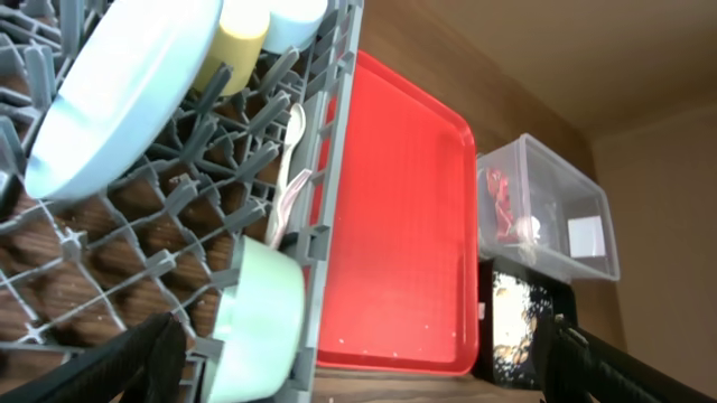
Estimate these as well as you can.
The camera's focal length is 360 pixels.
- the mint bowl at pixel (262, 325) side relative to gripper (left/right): left
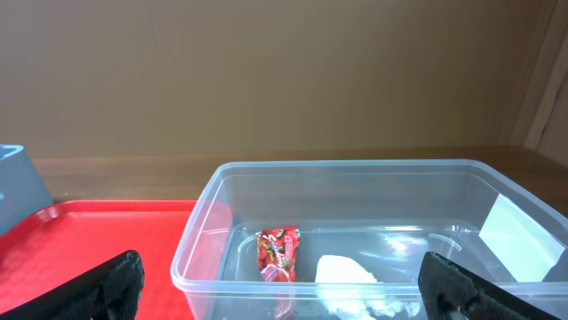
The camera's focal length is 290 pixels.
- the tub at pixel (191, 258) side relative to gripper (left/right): left
